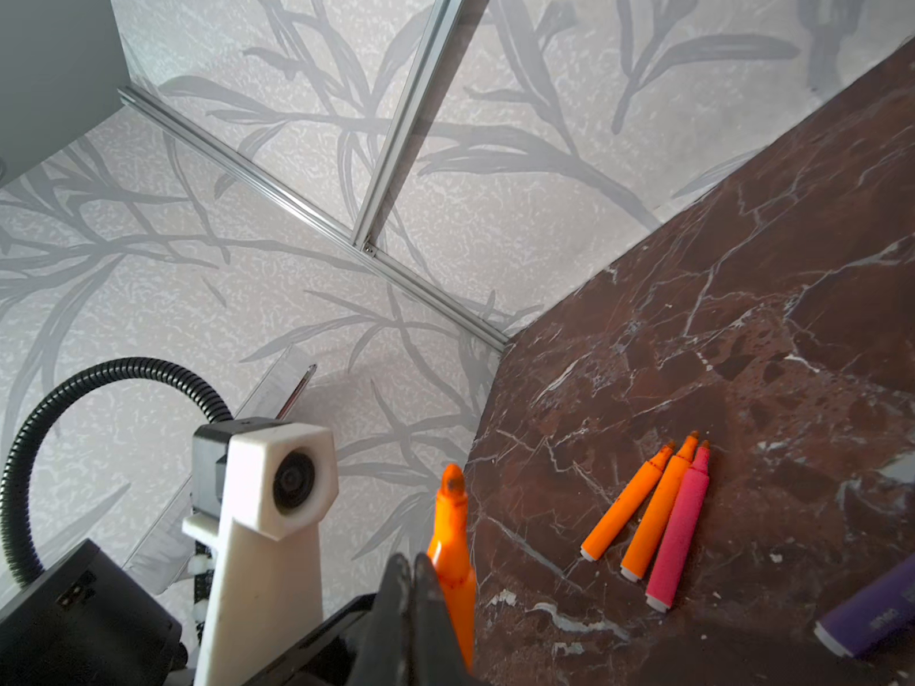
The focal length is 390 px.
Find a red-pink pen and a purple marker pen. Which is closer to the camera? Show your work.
Red-pink pen: pixel (693, 486), depth ≈ 29.2 cm
Purple marker pen: pixel (862, 611), depth ≈ 18.5 cm
Compare the depths: 18.5 < 29.2
Closer to the camera: purple marker pen
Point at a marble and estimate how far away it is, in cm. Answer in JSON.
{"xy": [774, 327], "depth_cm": 31.3}
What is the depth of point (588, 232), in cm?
63.5
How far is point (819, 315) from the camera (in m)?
0.285
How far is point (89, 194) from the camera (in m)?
0.721
